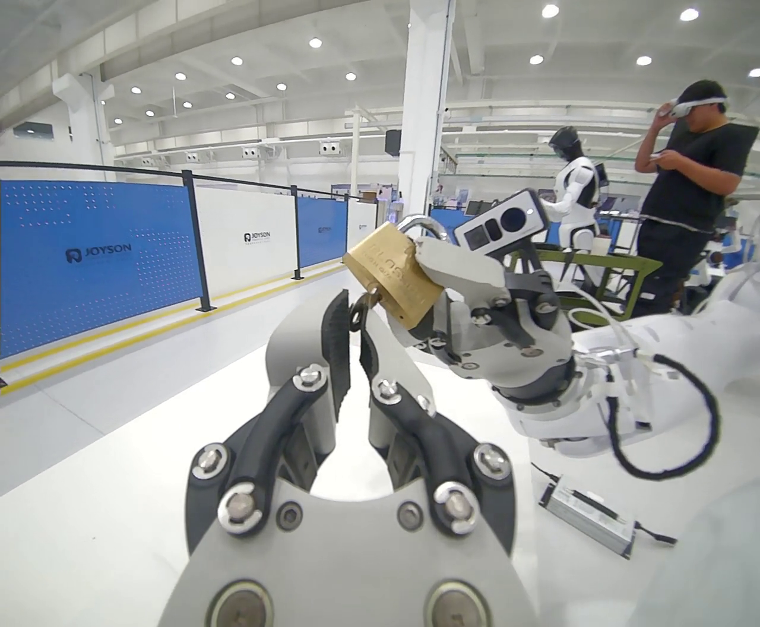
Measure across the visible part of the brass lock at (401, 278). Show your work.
Physical size ≈ 4.4 cm
Opposite edges: (365, 239), (429, 309)
Size in the image = √((429 − 365)² + (309 − 239)²) = 95 px
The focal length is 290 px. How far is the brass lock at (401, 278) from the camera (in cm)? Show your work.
Depth = focal length × physical size / size in the image = 290 × 4.4 / 95 = 13.4 cm
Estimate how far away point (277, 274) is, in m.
3.474
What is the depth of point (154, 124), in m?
6.523
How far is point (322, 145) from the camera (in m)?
6.056
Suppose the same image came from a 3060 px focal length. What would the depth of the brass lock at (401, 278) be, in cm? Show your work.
Depth = focal length × physical size / size in the image = 3060 × 4.4 / 95 = 141.7 cm
